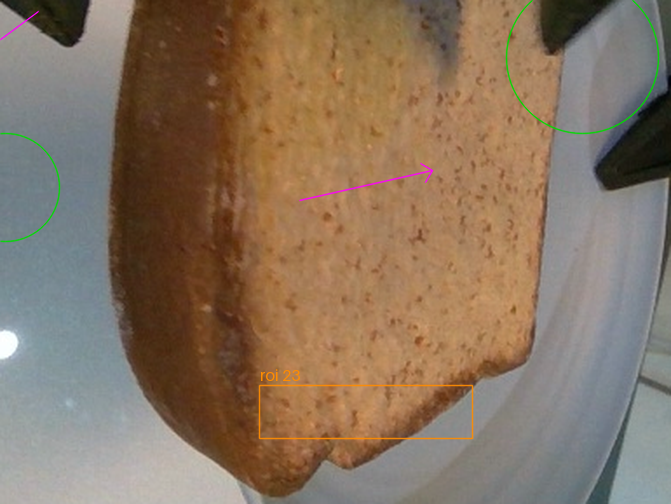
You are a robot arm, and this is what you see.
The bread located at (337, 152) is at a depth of 9 centimetres.
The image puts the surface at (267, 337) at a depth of 8 centimetres.
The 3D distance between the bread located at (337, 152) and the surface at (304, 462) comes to 4 centimetres.
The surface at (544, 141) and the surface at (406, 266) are 8 centimetres apart.
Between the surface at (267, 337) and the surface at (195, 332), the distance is 1 centimetre.
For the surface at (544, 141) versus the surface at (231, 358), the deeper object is the surface at (544, 141).
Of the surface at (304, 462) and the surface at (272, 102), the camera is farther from the surface at (304, 462).
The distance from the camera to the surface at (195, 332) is 8 centimetres.
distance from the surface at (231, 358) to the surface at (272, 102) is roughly 3 centimetres
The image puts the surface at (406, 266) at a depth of 12 centimetres.
